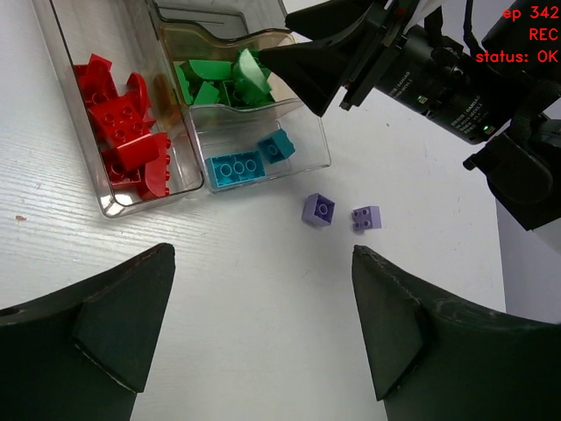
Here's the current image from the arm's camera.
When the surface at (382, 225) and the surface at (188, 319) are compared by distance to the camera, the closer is the surface at (188, 319).
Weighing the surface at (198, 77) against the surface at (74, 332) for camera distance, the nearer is the surface at (74, 332).
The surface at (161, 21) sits 298 mm from the camera.
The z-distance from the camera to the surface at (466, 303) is 84 mm.
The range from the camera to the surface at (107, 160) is 301 mm.
